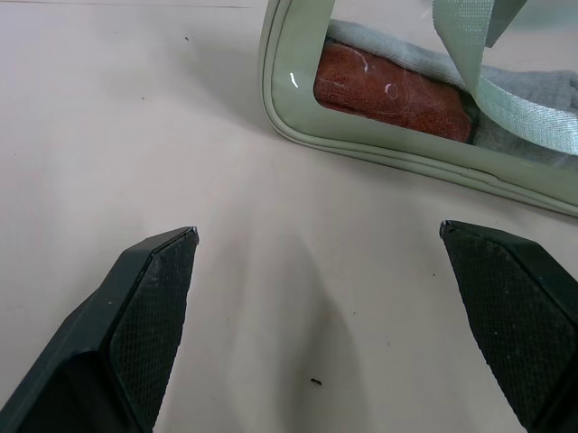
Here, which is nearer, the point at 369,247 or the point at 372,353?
the point at 372,353

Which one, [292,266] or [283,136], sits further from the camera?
[283,136]

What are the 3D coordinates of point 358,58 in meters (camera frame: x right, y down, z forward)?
(0.035, -0.085, 0.190)

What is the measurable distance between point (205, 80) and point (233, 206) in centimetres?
9.4

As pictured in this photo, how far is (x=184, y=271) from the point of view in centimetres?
9.0

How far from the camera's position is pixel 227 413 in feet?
0.33

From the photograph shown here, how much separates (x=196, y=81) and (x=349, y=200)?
11.3cm

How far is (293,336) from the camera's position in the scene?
0.394 ft

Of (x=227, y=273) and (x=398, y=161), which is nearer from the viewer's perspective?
(x=227, y=273)

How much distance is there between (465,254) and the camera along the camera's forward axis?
9.0 cm

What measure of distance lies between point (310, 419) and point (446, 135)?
156 millimetres

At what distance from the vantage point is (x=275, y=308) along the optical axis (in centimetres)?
12.6

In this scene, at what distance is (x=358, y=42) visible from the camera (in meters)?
0.19

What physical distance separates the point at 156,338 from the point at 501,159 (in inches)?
7.21

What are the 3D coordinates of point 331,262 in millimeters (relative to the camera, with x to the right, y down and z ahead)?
(16, 18, 142)

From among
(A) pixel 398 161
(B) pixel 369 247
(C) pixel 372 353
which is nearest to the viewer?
(C) pixel 372 353

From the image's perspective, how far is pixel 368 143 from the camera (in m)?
0.18

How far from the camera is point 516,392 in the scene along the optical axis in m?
0.07

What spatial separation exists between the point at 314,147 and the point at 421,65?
3.05 inches

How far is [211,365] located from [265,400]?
0.02 m

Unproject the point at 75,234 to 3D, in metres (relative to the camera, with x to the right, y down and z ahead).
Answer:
(-0.081, 0.007, 0.131)

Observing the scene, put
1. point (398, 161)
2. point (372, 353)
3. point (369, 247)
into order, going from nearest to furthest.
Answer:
point (372, 353) → point (369, 247) → point (398, 161)

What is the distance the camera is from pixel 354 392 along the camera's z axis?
0.362ft
